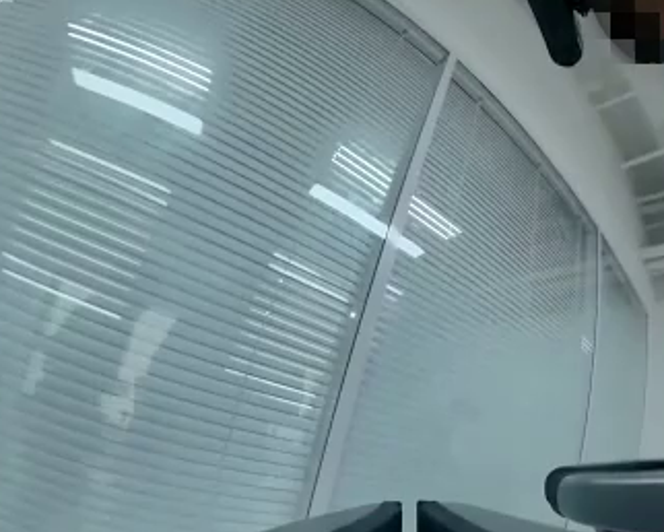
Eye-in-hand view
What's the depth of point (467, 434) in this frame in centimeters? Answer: 61.8
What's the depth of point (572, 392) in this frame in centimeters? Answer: 84.0
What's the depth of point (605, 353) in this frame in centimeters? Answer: 102.3
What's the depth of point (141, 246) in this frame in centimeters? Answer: 47.1
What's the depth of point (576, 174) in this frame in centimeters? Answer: 120.9
